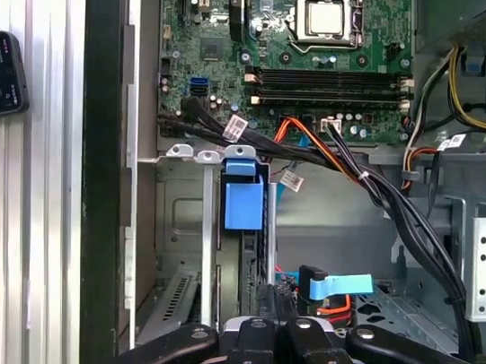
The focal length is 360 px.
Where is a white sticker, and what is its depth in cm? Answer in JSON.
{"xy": [235, 128], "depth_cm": 27.2}
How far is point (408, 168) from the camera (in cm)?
32.7
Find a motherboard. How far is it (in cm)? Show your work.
Position in the image: (281, 30)
Edge pixels: (162, 42), (411, 42)
Size in the image = 411 - 162 = 249 px
Actual size ≈ 24.5 cm
Depth = focal length * actual size / size in the image = 360 * 24.5 / 249 = 35.4 cm
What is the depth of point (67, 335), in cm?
35.6
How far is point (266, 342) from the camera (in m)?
0.100
